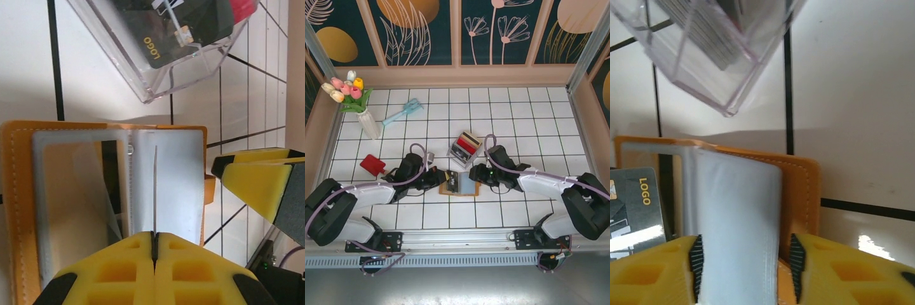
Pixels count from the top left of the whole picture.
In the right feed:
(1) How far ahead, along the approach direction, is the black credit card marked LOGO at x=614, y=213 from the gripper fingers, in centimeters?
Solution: The black credit card marked LOGO at x=614, y=213 is 4.1 centimeters ahead.
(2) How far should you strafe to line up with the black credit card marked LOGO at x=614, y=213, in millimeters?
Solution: 72 millimeters left, roughly.
